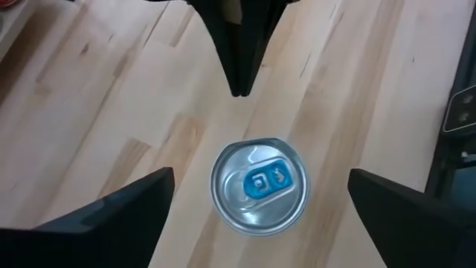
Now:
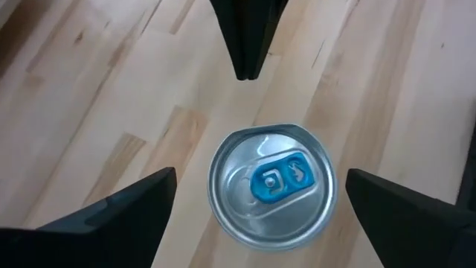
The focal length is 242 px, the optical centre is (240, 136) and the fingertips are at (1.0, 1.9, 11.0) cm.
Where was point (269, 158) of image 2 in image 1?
[257, 165]
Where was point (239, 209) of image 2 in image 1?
[234, 204]
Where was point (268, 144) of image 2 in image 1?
[256, 153]
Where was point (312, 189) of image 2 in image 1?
[291, 188]
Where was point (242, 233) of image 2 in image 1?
[237, 223]
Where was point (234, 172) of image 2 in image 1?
[230, 176]
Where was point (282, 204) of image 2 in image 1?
[268, 200]
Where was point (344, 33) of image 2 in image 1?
[329, 45]
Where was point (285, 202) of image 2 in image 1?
[270, 199]
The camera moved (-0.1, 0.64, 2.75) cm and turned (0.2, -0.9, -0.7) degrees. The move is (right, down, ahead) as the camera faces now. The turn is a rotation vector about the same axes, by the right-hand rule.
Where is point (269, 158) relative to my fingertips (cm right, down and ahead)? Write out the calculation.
Match in image 1: (257, 165)
Lens distortion: small
Without the rotation = (257, 165) rotated by (-0.2, 0.9, 0.7) degrees = (260, 166)
Shift in x = 260 - 269 = -9 px, too small to triangulate
Depth by eye ≈ 10.2 cm
Right of the camera = (x - centre x) * depth / focal length = (269 - 240) * 10.2 / 242 = 1.2 cm
Down from the camera = (y - centre y) * depth / focal length = (158 - 136) * 10.2 / 242 = 0.9 cm
From the fingertips = (right, down, depth) - fingertips = (1.2, 0.9, 10.2) - (1.0, 1.9, 11.0) = (0.2, -1.0, -0.8) cm
Between the fingers? maybe
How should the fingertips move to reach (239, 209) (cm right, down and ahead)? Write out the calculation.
Match in image 1: (234, 204)
Lens distortion: small
Without the rotation = (234, 204) rotated by (-0.2, 0.9, 0.7) degrees = (237, 205)
Shift in y = 205 - 209 = -4 px, too small to triangulate
Depth by eye ≈ 10.0 cm
Right of the camera = (x - centre x) * depth / focal length = (239 - 240) * 10.0 / 242 = 0.0 cm
Down from the camera = (y - centre y) * depth / focal length = (209 - 136) * 10.0 / 242 = 3.0 cm
From the fingertips = (right, down, depth) - fingertips = (0.0, 3.0, 10.0) - (1.0, 1.9, 11.0) = (-1.0, 1.1, -1.0) cm
Between the fingers? yes
